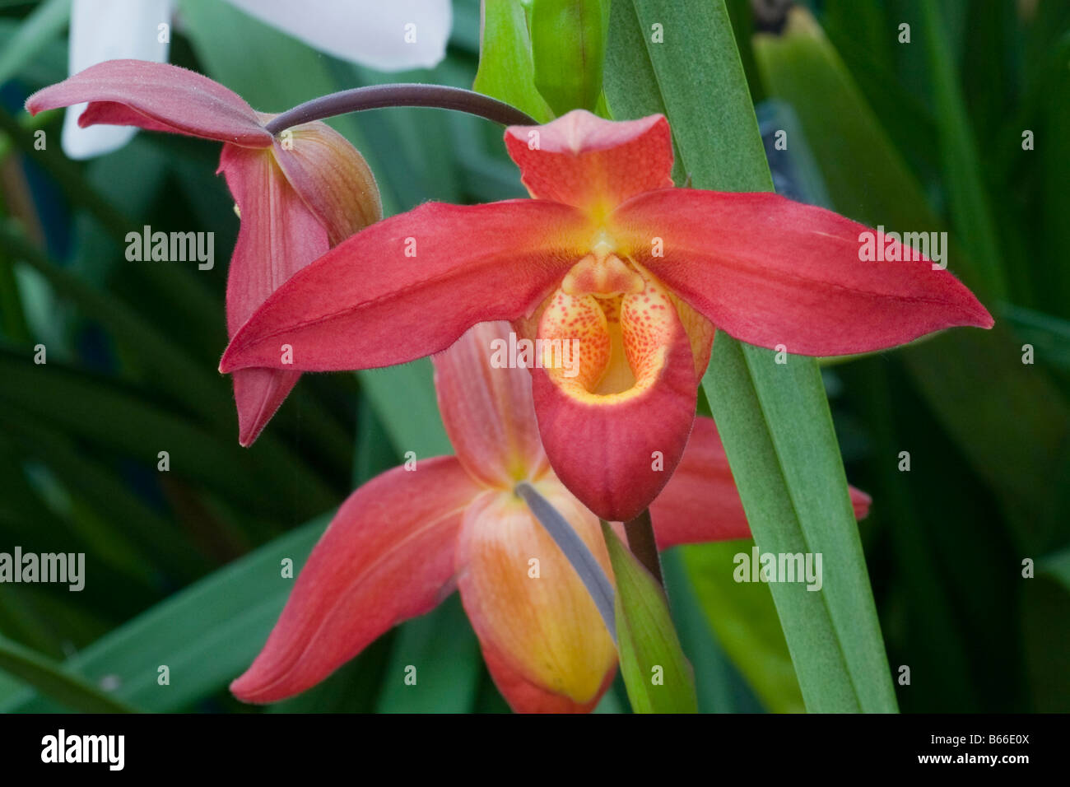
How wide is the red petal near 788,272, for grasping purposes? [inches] 0.7
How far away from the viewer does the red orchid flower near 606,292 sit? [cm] 17.4
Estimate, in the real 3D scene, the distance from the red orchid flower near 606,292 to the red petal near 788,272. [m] 0.023
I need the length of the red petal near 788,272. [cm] 4.5
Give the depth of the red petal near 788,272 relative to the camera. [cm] 16.4
